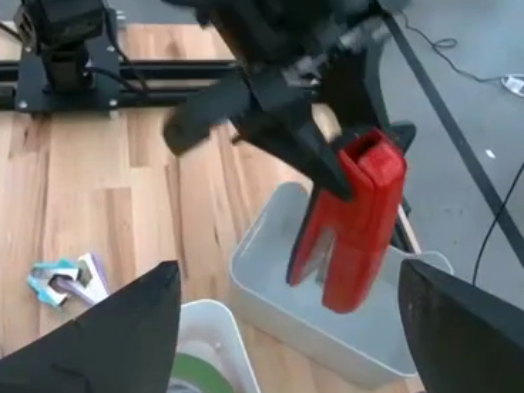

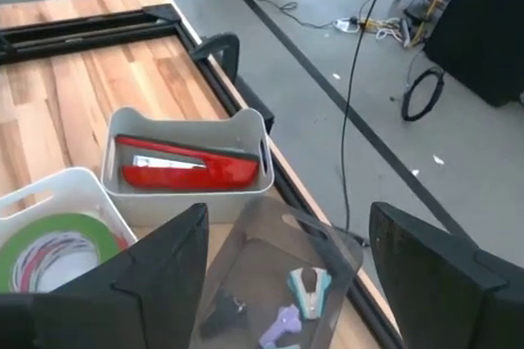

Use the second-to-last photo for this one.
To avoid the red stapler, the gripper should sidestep left.
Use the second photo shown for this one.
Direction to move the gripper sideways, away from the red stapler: right.
